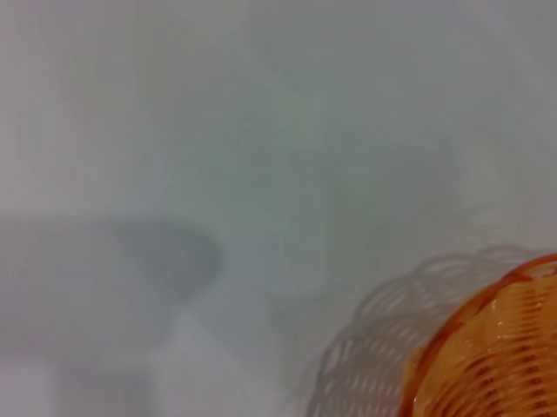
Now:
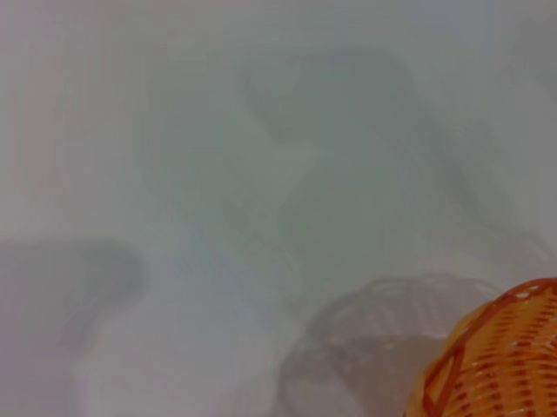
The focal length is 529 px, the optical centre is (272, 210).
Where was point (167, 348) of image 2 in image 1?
[235, 252]
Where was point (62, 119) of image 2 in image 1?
[84, 22]
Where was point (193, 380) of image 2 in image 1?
[267, 281]
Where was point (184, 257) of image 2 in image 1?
[238, 157]
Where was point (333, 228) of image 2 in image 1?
[396, 109]
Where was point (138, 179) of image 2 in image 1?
[176, 78]
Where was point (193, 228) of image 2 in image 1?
[243, 126]
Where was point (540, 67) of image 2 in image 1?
out of view
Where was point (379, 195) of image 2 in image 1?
[443, 67]
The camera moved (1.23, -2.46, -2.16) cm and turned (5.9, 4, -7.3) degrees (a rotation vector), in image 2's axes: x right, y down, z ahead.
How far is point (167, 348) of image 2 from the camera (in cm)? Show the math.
Match in image 1: (235, 252)
Lens distortion: small
Corrected for the turn = (235, 252) rotated by (-5.9, -4, 7.3) degrees = (188, 300)
Shift in y = 300 - 348 = -48 px
Pixels from centre = 300 - 210 = 90 px
Depth = (focal length * move down - pixels from centre * move ahead) / shift = (529 * (-2.46) - 90 * (-2.16)) / (-48) = (-1301.34 - (-194.4)) / (-48) = -1106.94 / (-48) = 23.1 cm
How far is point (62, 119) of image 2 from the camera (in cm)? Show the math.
Match in image 1: (84, 22)
Lens distortion: small
Corrected for the turn = (84, 22) rotated by (-5.9, -4, 7.3) degrees = (71, 53)
Shift in y = 53 - 119 = -66 px
Pixels from centre = 53 - 210 = -157 px
Depth = (focal length * move down - pixels from centre * move ahead) / shift = (529 * (-2.46) - (-157) * (-2.16)) / (-66) = (-1301.34 - 339.12) / (-66) = -1640.46 / (-66) = 24.9 cm
